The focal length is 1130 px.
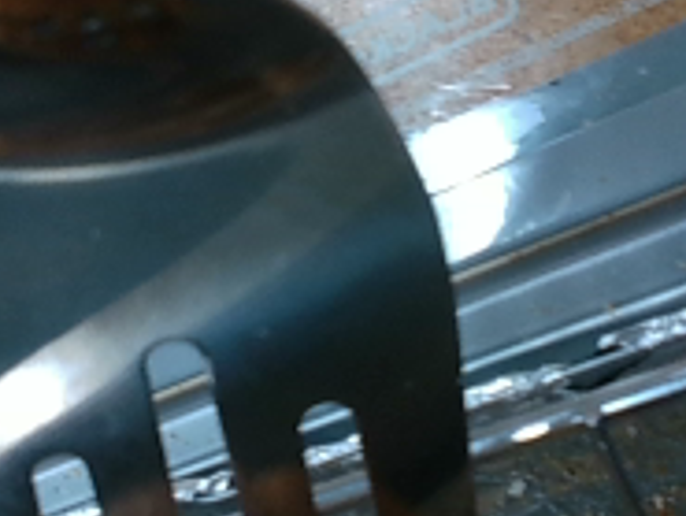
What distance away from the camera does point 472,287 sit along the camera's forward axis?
0.180 meters

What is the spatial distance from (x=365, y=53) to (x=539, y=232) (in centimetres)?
8.8

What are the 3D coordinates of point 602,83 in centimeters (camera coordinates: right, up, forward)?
(4.0, 2.7, 17.6)

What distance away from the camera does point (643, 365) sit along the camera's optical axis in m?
0.161

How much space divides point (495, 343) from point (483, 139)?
0.034 meters

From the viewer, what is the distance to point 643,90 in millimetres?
174

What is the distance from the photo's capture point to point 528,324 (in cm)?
17.2

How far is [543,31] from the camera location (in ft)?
0.793

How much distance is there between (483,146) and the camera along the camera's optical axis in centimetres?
18.3

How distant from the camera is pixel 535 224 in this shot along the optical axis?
0.179m

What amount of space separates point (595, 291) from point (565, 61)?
8.8cm

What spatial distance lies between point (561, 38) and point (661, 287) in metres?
0.091

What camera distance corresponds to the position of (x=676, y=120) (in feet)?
0.563

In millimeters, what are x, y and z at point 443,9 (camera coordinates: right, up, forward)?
(22, 54, 246)

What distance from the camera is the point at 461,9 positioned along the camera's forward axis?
244 millimetres

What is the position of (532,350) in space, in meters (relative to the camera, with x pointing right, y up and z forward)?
(0.028, -0.014, 0.171)

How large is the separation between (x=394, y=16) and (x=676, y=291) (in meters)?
0.108
